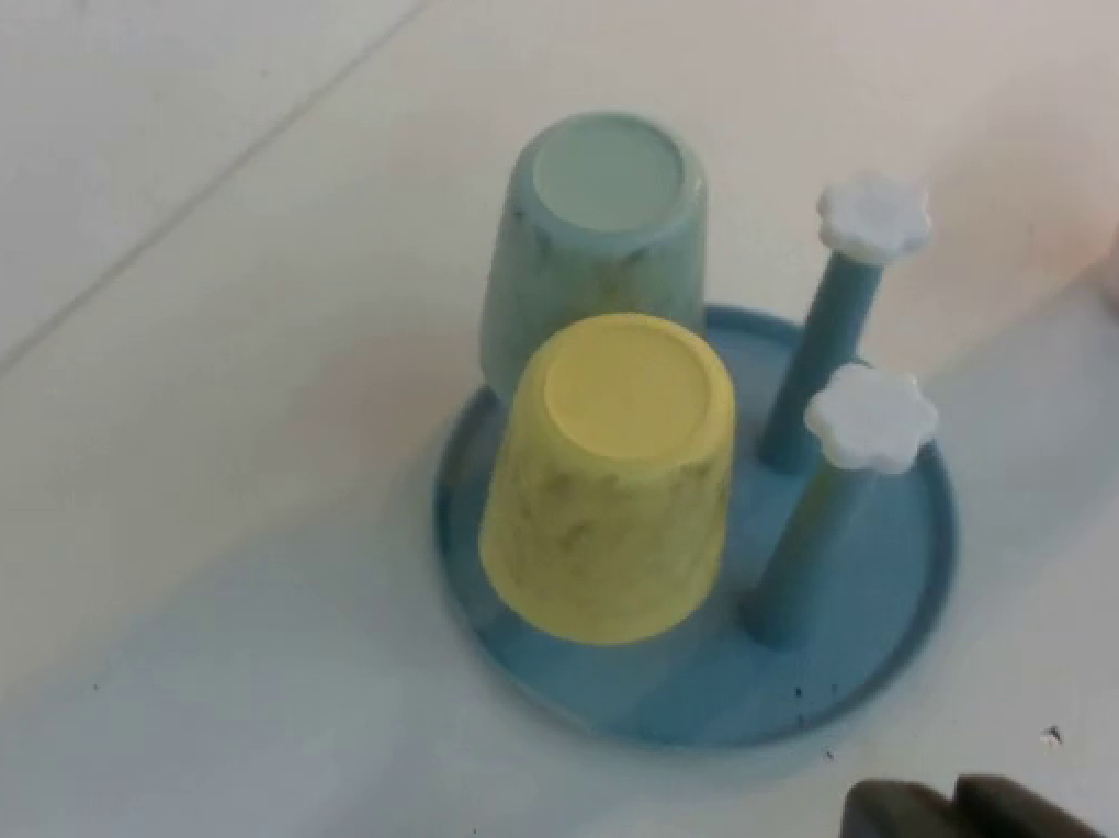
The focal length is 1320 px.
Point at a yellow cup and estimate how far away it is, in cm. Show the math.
Location: (604, 527)
Endpoints: (579, 642), (649, 315)
Size in the image = sqrt((649 - 579)^2 + (642 - 315)^2) = 334 px
Physical size: about 10.2 cm
Depth = focal length * physical size / size in the image = 1320 * 10.2 / 334 = 40.3 cm
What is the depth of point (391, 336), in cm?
55.2
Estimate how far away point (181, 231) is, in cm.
58.0
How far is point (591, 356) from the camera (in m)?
0.371
